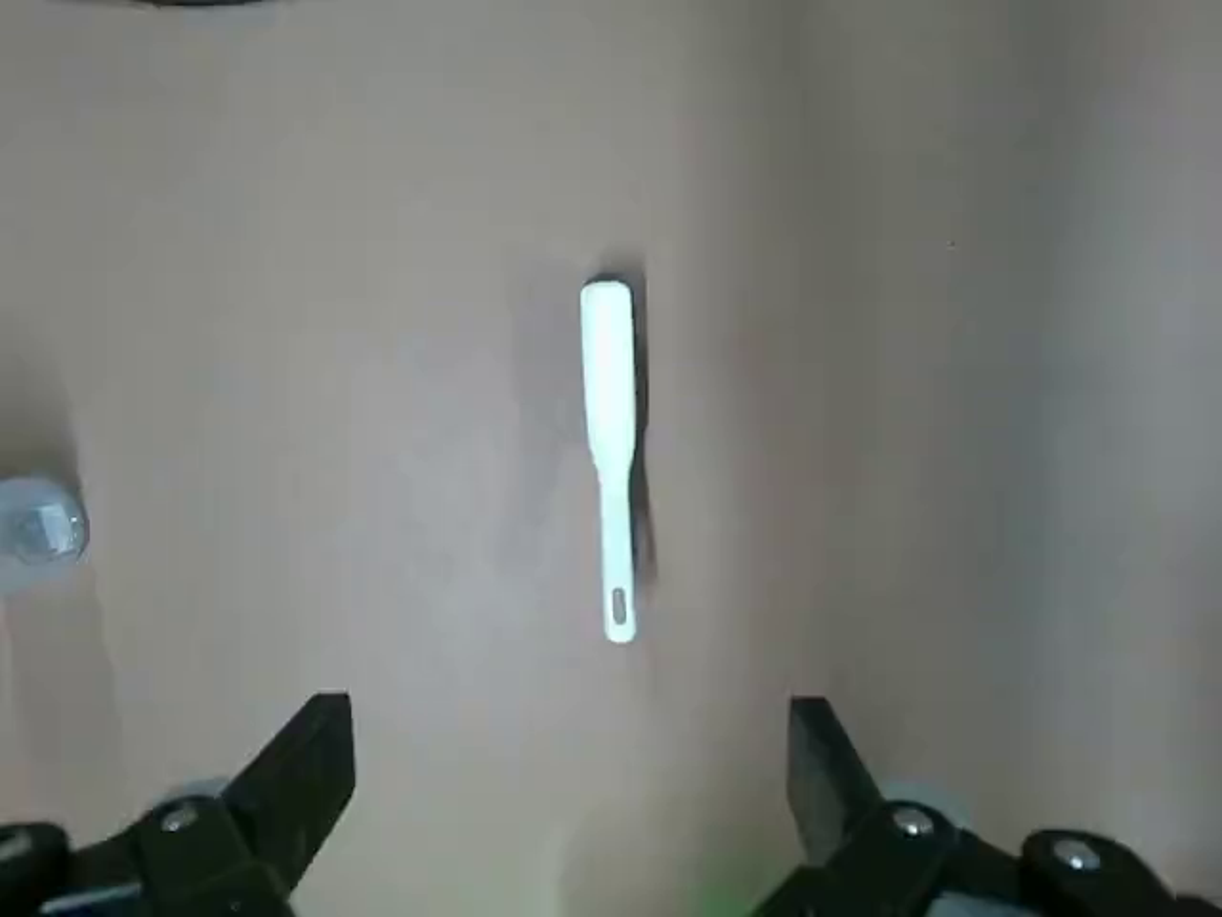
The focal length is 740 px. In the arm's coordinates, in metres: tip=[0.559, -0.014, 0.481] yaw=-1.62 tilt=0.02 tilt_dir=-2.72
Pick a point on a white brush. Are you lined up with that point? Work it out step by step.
White brush: at (611, 440)
Where the gripper would land: (608, 454)
Gap right in the image ≈ 0.002 m
Gap up in the image ≈ 0.011 m
Image right, in the arm's axes = (cos(yaw), sin(yaw)) = (cos(-1.62), sin(-1.62)) = (-0.049, -0.999)
Image up, in the arm's axes = (-sin(yaw), cos(yaw)) = (0.999, -0.049)
Move = gap right × image right + gap up × image up = 0.002 × (-0.049, -0.999) + 0.011 × (0.999, -0.049) = (0.011, -0.003) m
Target = tip + move = (0.559, -0.014) + (0.011, -0.003) = (0.570, -0.017) m
Length of the move = √(0.011² + (-0.003)²) = 0.011 m
Lined up (within 0.02 m)? 0.011 < 0.02, so yes
